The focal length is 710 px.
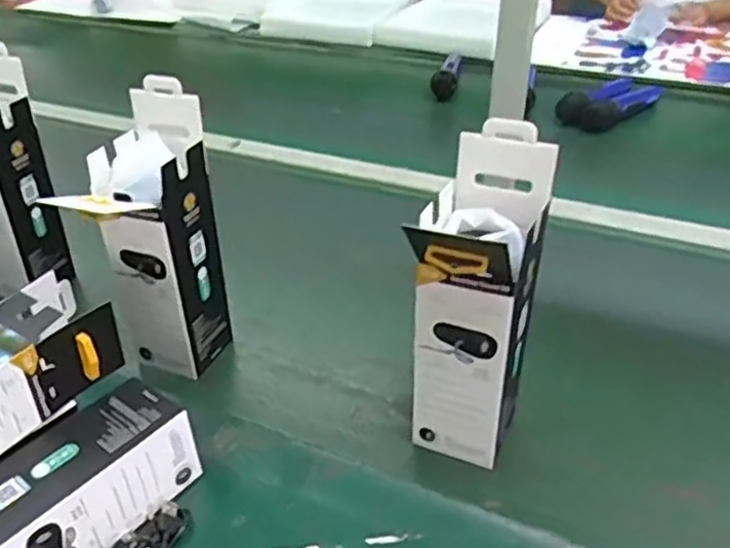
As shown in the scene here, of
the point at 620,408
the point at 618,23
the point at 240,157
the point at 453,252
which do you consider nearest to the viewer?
the point at 453,252

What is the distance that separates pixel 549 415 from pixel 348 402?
0.763 feet

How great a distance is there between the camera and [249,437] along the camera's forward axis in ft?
2.081

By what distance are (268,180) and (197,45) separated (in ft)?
2.604

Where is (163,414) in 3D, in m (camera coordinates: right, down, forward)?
(-0.161, 0.112, 0.556)

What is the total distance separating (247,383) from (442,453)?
20.5 centimetres

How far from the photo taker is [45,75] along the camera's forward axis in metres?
2.095

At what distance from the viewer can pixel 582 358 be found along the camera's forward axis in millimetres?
763

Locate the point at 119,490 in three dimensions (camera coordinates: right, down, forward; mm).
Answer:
(-187, 165, 528)

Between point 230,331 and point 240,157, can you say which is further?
point 240,157

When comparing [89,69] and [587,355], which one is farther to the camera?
[89,69]

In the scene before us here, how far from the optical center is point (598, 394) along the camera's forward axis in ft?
2.498

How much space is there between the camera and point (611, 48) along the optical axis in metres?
1.555

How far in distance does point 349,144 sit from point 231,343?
1.997 feet

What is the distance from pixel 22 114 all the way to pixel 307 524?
20.72 inches

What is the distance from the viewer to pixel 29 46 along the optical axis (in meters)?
2.058

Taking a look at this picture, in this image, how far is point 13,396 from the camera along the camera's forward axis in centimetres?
51.2

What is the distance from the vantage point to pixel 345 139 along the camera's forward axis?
1.281 m

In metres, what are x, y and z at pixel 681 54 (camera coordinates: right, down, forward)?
(0.667, -0.463, 1.543)

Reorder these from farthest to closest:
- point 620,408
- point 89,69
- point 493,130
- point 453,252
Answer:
point 89,69 → point 620,408 → point 493,130 → point 453,252

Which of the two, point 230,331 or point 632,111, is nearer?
point 230,331

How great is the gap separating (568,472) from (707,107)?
96.6 cm

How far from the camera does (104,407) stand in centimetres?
56.2
